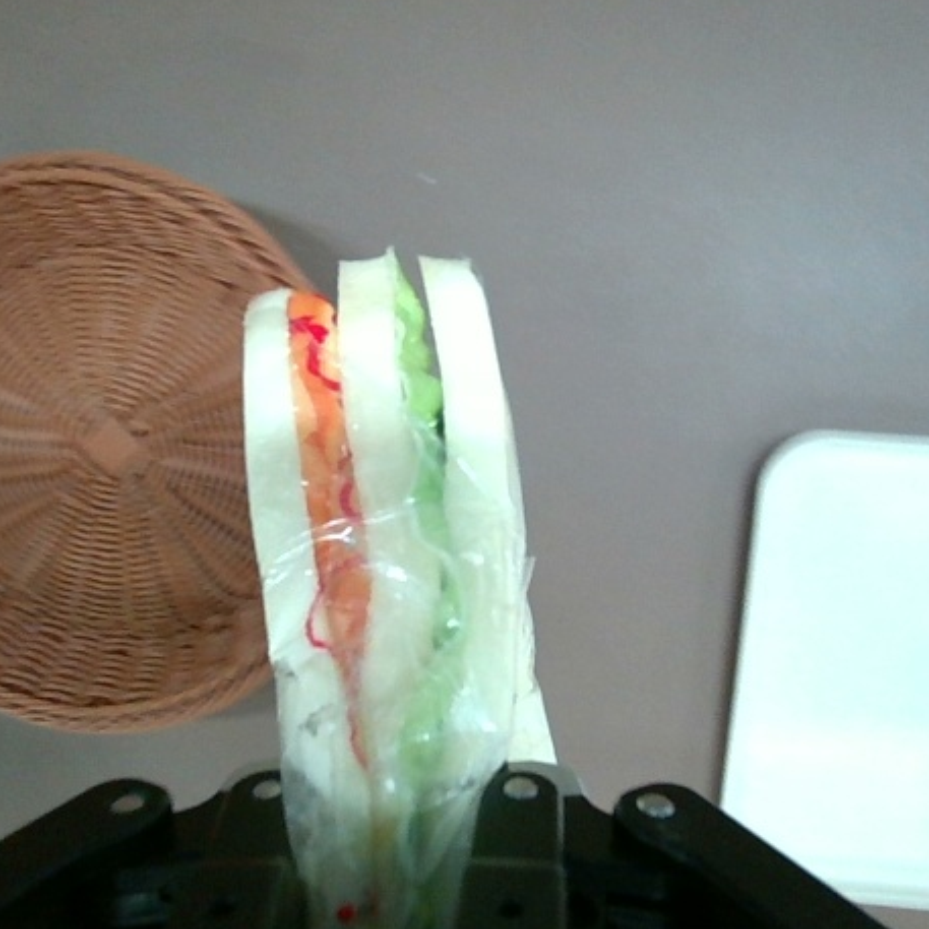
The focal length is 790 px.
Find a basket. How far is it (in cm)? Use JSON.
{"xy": [29, 442], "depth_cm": 43.4}
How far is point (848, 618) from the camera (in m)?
0.432
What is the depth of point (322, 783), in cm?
10.8
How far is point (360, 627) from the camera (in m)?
0.113
